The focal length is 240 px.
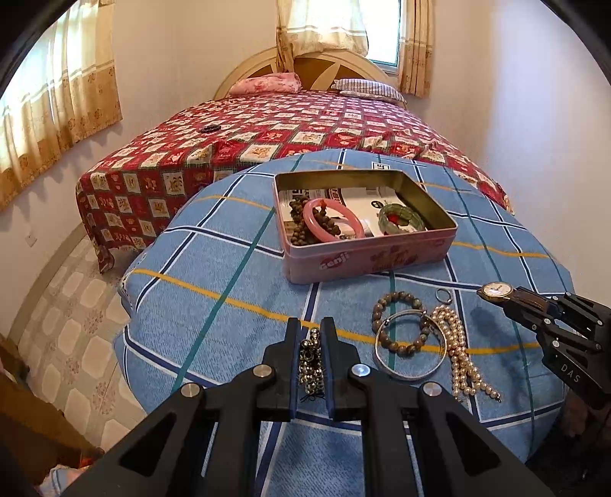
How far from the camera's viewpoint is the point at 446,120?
5.756 ft

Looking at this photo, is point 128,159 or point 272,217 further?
point 128,159

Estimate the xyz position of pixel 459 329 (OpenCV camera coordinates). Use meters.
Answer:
(0.146, 0.064, 0.185)

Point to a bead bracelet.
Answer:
(399, 321)

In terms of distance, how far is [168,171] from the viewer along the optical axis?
0.540 meters

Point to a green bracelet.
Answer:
[401, 218]

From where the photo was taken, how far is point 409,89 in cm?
160.4

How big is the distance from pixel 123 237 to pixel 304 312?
985mm

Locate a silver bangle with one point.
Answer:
(409, 369)

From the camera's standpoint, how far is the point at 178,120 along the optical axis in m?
0.988

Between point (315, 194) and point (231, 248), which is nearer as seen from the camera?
point (231, 248)

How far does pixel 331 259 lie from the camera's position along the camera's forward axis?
0.697ft

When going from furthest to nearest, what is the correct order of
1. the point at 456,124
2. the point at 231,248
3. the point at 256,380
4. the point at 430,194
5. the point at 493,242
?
the point at 456,124
the point at 430,194
the point at 493,242
the point at 231,248
the point at 256,380

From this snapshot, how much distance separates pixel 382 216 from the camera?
0.924 ft

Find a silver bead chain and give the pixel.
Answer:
(311, 367)

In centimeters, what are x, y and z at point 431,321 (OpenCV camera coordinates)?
(11.3, 5.4, 19.0)

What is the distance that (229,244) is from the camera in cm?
25.5

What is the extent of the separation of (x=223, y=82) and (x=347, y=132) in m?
2.176

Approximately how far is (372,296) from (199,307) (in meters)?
0.161

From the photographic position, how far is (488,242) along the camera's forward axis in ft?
0.904

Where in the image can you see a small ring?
[444, 295]

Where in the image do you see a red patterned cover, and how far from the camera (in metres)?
(290,130), 0.593 metres

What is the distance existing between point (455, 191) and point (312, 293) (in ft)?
1.167
